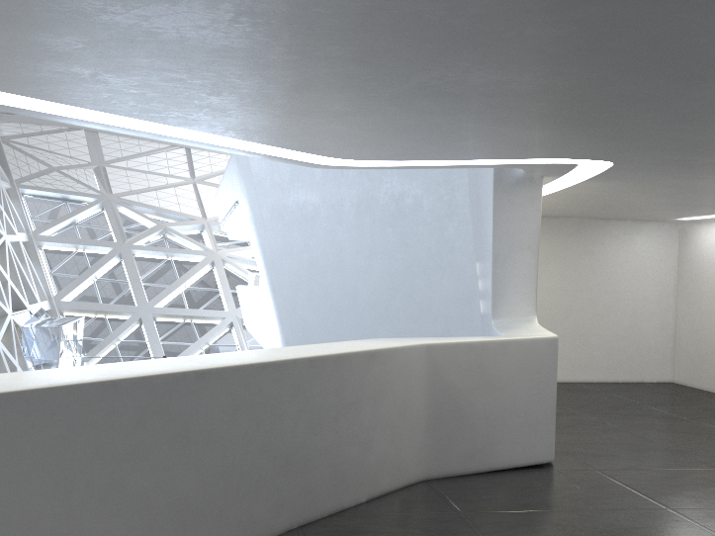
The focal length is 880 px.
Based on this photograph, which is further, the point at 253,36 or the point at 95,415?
the point at 95,415

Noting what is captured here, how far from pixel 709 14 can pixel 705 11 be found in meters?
0.06

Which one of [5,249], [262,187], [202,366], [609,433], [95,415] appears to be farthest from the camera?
[5,249]

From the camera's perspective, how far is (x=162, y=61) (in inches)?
217

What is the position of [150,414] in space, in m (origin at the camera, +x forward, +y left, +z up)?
(6.87, 1.63, -1.16)

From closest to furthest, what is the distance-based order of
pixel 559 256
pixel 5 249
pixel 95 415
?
pixel 95 415 → pixel 559 256 → pixel 5 249

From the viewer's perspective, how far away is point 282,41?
510 centimetres

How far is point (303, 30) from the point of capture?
4893 millimetres

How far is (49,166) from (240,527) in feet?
155

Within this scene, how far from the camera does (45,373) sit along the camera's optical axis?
679 centimetres

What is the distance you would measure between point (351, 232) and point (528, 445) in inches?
350

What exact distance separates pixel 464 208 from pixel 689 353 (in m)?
7.66

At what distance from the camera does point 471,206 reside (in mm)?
16186

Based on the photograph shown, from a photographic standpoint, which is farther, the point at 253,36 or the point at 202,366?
the point at 202,366

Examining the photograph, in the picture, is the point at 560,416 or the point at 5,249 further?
the point at 5,249

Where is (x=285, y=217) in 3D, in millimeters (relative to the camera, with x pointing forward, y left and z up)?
(21719, 1785, 1252)

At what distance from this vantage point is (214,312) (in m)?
49.1

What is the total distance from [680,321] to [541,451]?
10794 millimetres

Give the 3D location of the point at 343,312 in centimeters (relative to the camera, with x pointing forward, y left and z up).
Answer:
(1961, 31, -101)

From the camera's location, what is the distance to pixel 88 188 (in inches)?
2008

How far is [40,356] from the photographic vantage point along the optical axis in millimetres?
37970

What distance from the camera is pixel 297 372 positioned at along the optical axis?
8.44m

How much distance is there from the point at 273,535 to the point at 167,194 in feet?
150
